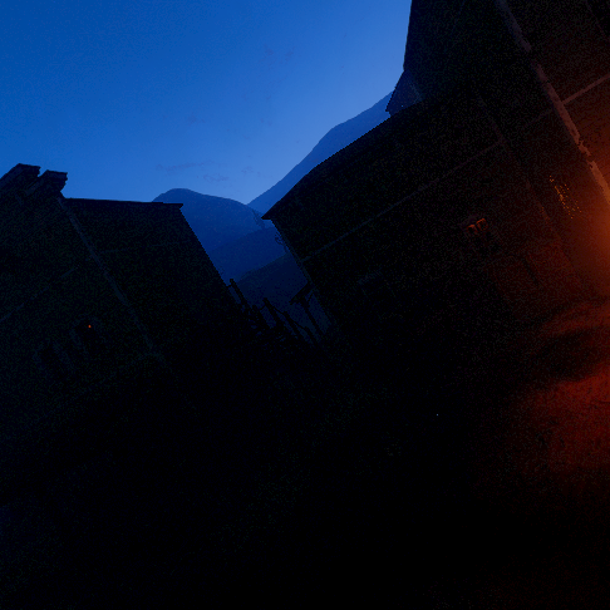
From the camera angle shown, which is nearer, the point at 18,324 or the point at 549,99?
the point at 549,99

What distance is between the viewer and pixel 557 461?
6745mm

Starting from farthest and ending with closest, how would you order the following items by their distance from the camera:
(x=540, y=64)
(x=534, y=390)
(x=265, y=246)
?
(x=265, y=246), (x=540, y=64), (x=534, y=390)

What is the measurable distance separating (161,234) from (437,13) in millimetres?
14326

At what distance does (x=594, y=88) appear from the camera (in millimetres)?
9536

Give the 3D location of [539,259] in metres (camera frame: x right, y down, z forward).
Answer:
(6.75, -1.36, 11.45)

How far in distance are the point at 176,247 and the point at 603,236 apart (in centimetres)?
1690

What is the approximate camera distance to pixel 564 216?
13.1m

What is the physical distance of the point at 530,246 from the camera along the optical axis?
12150 millimetres

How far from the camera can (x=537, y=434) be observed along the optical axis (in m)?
7.54

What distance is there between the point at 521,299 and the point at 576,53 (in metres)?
6.42

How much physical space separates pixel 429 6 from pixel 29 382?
20.5 metres

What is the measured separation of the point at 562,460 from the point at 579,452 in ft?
0.92

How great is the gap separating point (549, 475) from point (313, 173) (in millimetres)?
12157

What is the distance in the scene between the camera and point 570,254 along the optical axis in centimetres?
1450

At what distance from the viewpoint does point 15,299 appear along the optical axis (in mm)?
15302

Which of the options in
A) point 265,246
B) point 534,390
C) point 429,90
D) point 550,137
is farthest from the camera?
point 265,246

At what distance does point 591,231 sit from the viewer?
38.8 feet

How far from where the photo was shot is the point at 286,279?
4311cm

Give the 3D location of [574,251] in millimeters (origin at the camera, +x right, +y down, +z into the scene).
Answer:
(9680, -1968, 14261)

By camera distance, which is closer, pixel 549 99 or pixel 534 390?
pixel 534 390

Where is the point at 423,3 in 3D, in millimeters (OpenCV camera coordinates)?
(4208, -10754, 13575)

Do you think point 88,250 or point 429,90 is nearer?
point 88,250
